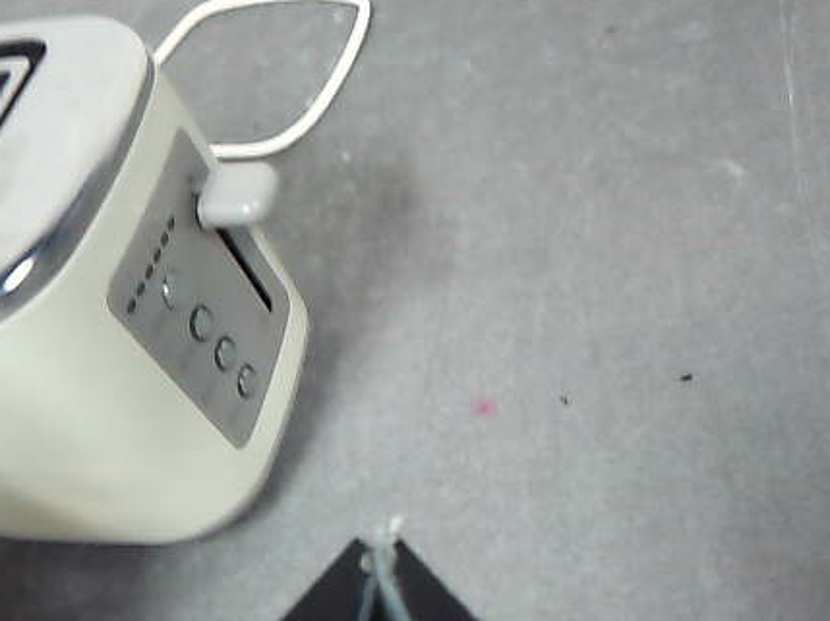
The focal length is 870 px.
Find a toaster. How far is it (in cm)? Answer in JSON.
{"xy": [35, 322], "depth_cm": 26.8}
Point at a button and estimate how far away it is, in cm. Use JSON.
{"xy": [225, 351], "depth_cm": 34.8}
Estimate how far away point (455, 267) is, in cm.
44.7
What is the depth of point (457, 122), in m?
0.50
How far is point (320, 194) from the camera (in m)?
0.51
